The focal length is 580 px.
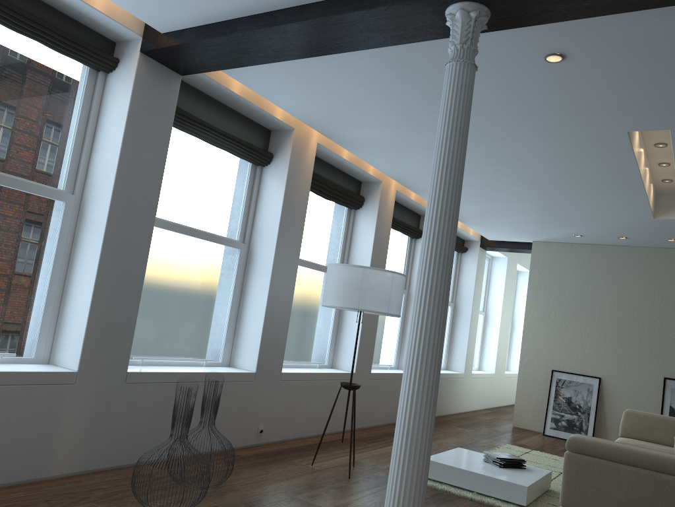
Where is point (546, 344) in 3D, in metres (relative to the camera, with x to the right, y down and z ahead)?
(3.28, 1.44, 9.19)

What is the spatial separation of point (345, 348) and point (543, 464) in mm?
2558

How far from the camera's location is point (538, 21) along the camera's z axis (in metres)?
2.97

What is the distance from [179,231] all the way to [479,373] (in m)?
7.46

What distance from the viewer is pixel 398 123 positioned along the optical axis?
198 inches

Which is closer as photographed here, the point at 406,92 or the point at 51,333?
the point at 51,333

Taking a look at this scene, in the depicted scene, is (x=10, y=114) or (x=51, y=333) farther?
(x=51, y=333)

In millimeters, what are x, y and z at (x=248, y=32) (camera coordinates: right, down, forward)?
(-542, -1342, 3548)

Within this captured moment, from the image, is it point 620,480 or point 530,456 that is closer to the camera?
point 620,480

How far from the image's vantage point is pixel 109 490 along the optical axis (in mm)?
3668

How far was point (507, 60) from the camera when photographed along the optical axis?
364 centimetres

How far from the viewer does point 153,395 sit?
438 cm

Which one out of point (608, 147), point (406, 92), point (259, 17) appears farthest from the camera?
point (608, 147)

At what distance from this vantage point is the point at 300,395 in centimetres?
599

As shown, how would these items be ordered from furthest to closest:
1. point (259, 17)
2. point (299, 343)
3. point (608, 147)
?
point (299, 343) > point (608, 147) > point (259, 17)

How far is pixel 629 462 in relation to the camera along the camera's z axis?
3871mm

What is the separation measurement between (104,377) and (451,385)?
264 inches

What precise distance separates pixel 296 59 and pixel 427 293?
2.14m

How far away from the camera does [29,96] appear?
3.82 m

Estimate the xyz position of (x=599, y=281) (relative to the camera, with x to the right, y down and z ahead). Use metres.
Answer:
(4.01, 0.43, 8.95)

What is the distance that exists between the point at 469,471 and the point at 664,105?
3.15 m

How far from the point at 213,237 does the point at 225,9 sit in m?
2.22

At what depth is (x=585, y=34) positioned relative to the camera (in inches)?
127
